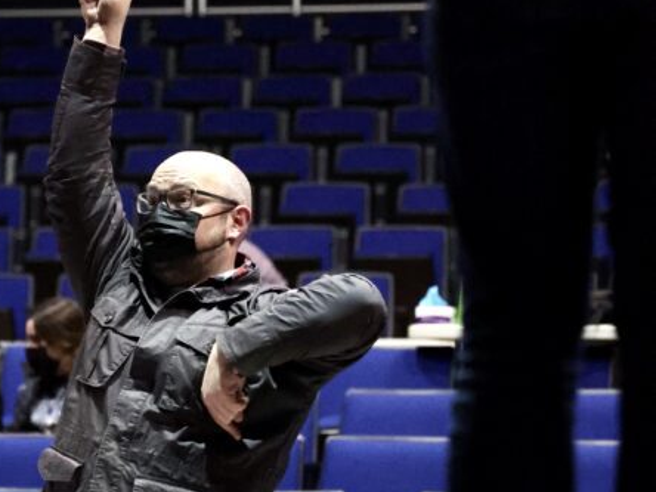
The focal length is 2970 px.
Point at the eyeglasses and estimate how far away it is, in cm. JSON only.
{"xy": [176, 198], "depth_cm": 448.1}
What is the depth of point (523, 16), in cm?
271.1
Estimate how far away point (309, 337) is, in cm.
427.6
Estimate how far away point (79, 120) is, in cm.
446.5
